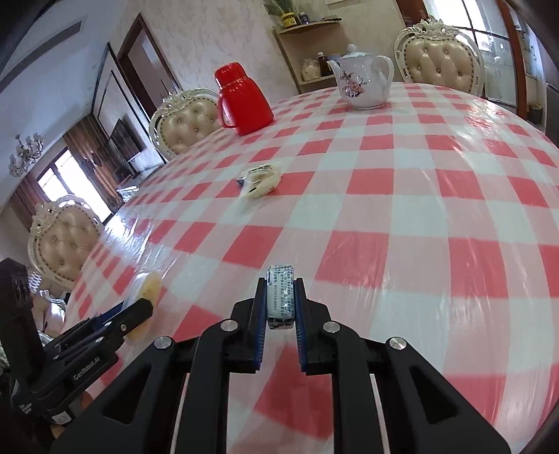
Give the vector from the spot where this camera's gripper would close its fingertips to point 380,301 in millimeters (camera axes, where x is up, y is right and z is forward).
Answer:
(-14, 71, 9)

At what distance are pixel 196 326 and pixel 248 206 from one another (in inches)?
6.81

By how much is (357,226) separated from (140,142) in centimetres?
355.1

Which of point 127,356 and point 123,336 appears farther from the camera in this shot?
point 127,356

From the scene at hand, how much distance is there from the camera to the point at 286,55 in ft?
3.071

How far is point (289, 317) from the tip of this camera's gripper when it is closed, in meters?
0.031

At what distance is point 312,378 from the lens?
11.7cm

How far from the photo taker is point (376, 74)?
35.8 cm

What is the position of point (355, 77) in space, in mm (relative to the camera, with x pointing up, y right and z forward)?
(353, 170, 377)

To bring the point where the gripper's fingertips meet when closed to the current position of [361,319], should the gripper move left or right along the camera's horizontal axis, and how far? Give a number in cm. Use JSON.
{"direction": "right", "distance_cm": 5.6}

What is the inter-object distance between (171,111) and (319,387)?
151.4 cm

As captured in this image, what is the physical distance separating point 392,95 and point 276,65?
858mm

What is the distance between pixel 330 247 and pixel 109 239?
618mm

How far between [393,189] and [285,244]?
13.5cm

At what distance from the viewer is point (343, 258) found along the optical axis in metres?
0.179

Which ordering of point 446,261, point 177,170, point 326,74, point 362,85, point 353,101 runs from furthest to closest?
1. point 326,74
2. point 177,170
3. point 353,101
4. point 362,85
5. point 446,261

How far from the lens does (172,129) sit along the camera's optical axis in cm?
111.8

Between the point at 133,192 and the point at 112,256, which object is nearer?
the point at 112,256

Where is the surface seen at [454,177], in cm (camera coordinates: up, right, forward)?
(6.5, 20.5, 18.7)

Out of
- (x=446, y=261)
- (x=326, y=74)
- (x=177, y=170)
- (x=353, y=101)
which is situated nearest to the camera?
(x=446, y=261)

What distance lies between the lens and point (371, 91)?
0.382 meters

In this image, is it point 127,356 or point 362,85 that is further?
point 362,85

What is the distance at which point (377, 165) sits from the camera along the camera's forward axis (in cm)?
25.6

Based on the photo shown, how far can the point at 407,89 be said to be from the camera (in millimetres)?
488

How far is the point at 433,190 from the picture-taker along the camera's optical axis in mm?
188

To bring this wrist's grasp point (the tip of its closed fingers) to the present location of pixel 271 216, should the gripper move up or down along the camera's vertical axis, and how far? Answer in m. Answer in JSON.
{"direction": "up", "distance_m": 0.056}

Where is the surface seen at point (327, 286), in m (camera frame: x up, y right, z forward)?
(-0.043, 0.037, 0.165)
